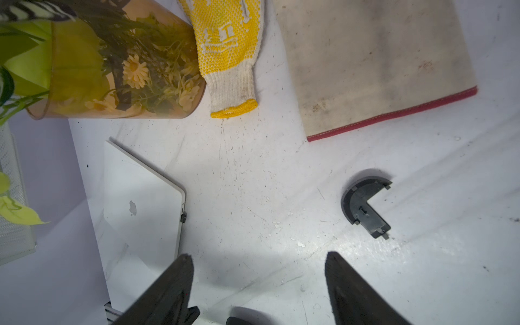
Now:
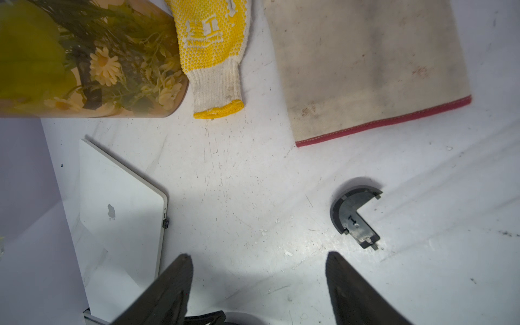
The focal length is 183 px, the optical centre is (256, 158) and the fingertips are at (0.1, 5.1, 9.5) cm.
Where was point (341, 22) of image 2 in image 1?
[349, 23]
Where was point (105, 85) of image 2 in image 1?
[134, 88]
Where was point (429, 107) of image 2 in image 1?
[436, 99]
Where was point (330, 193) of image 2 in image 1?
[341, 185]
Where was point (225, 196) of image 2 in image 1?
[239, 191]
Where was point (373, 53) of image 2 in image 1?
[379, 51]
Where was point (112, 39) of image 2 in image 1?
[141, 47]
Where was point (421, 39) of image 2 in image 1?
[425, 35]
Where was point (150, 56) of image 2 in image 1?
[172, 62]
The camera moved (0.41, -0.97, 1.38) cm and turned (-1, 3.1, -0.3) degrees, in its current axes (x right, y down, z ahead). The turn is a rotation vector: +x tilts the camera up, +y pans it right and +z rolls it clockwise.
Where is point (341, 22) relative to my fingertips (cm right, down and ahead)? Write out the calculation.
Match in image 1: (349, 23)
Lens distortion: small
Without the rotation = (349, 23) rotated by (1, -3.1, 0.3) degrees = (339, 22)
Disparity in x = 339 - 341 = -2 px, too small to triangulate
Depth by eye: about 15.5 cm
Right of the camera: about 7.3 cm
Down from the camera: about -10.8 cm
Offset = (right, down, depth) - fingertips = (7.3, -10.8, 15.5) - (0.1, 5.1, 9.5) = (7.2, -15.9, 6.0) cm
Between the fingers? no
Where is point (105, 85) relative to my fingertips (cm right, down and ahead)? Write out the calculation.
Match in image 1: (134, 88)
Lens distortion: small
Without the rotation = (134, 88) rotated by (1, -3.1, 0.3) degrees = (119, 81)
Disparity in x = 119 - 105 = 14 px
Pixels from centre = 119 - 256 = -137 px
Depth = (focal length * move right - pixels from centre * move ahead) / disparity = (183 * 0.41 - (-137) * 1.38) / 14 = (75.03 - (-189.06)) / 14 = 264.09 / 14 = 18.9 cm
Right of the camera: about -15.7 cm
Down from the camera: about -7.0 cm
Offset = (right, down, depth) - fingertips = (-15.7, -7.0, 18.9) - (0.1, 5.1, 9.5) = (-15.8, -12.1, 9.4) cm
Between the fingers? no
